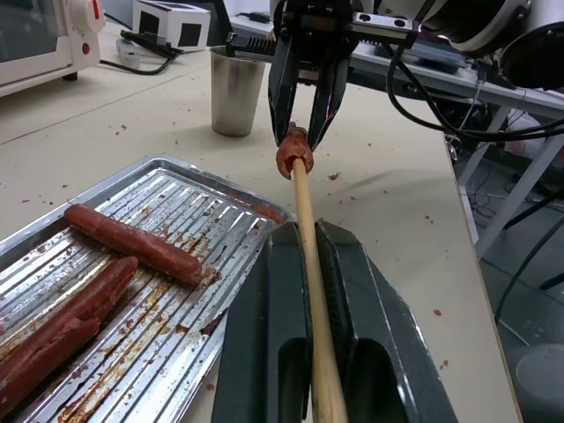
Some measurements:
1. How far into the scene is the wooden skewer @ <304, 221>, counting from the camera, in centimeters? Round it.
Close to 10 cm.
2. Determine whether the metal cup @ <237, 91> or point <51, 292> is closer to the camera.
Point <51, 292> is in front.
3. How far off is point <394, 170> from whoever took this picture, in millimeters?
It's about 391 mm away.
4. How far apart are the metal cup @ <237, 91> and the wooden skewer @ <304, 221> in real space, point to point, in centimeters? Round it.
Roughly 30 cm.
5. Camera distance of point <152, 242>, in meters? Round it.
About 0.21 m.
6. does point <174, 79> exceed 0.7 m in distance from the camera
nope
